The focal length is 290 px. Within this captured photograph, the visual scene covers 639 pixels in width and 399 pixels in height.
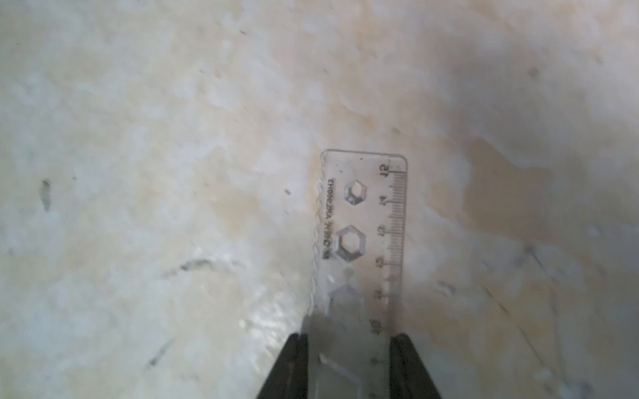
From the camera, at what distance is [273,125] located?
0.339ft

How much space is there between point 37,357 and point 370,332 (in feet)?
0.38

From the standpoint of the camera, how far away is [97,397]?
0.11 metres

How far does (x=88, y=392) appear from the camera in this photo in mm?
108

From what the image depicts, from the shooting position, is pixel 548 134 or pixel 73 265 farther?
pixel 73 265

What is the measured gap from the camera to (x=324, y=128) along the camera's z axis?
10.1cm

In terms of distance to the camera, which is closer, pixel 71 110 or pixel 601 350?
pixel 601 350

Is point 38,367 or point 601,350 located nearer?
point 601,350

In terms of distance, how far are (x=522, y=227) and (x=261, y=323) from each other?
9.2cm

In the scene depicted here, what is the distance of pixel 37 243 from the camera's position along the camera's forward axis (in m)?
0.11

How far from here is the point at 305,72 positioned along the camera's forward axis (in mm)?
103

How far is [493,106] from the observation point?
0.304 ft

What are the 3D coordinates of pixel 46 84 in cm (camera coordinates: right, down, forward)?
(-10.2, -4.1, 11.8)

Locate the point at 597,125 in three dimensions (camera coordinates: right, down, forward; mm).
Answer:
(94, -23, 87)

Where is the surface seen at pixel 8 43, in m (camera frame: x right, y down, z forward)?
(-0.119, -0.056, 0.121)

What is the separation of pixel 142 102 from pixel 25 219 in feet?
0.19

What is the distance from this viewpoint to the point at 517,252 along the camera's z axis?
0.09 metres

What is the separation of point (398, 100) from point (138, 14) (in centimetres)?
10.3

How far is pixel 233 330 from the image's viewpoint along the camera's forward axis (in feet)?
0.33

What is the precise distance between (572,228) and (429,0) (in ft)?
0.29

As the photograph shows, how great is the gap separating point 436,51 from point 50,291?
15.7 centimetres
